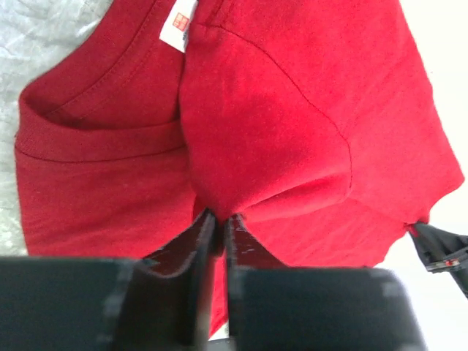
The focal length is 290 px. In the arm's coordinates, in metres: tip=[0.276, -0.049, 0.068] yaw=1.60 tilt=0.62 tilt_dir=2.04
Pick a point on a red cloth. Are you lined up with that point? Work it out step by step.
Red cloth: pixel (320, 87)
Spot straight below the gripper: (176, 160)
Error right in the picture ≈ 0.128 m
Error up in the picture ≈ 0.026 m
Picture right, in the arm's axes = (cos(yaw), sin(yaw)) = (cos(1.60), sin(1.60)) = (-0.029, 1.000)
Picture up, in the arm's axes = (-sin(yaw), cos(yaw)) = (-1.000, -0.029)
Move = error right * picture right + error up * picture up = 0.128 * (-0.029, 1.000) + 0.026 * (-1.000, -0.029) = (-0.030, 0.127) m
Goal = tip + move = (0.276, -0.049) + (-0.030, 0.127) = (0.246, 0.078) m
Distance to move = sqrt((-0.030)^2 + 0.127^2) = 0.130 m
Lined up (within 0.02 m)? 0.130 >= 0.02, so no
